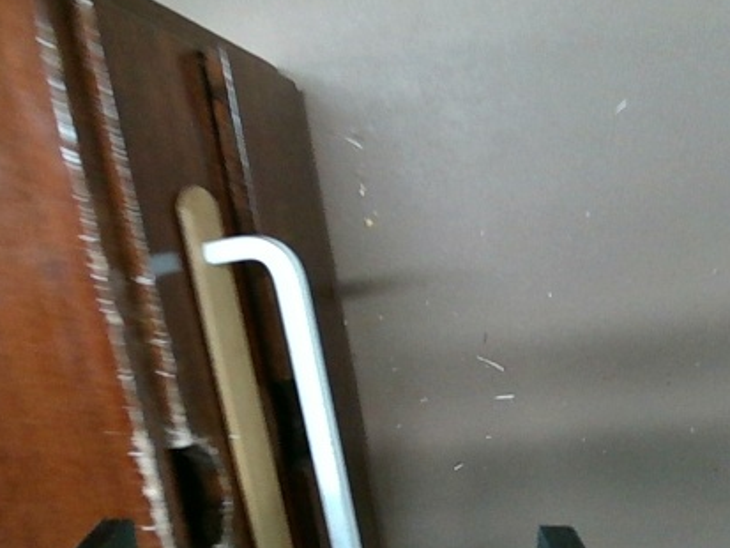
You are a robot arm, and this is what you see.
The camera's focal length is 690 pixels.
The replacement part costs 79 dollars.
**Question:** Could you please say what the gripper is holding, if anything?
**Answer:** Nothing that can be seen

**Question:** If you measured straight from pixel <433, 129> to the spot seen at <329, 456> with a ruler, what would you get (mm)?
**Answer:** around 204 mm

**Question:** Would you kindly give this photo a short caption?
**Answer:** Bent metal bar beside brown wood

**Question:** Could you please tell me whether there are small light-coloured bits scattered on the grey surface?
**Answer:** Yes, small light-coloured bits are scattered across it.

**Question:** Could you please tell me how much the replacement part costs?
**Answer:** 79 dollars

